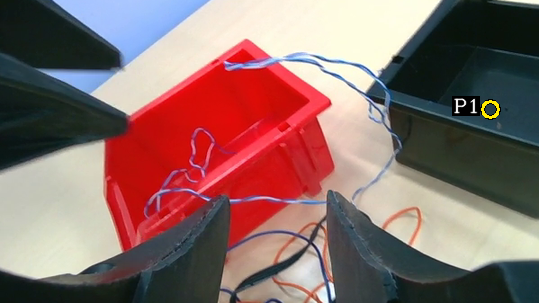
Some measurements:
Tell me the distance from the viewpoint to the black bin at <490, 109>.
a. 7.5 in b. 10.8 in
b.
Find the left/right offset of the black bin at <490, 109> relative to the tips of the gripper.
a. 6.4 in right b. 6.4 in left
a.
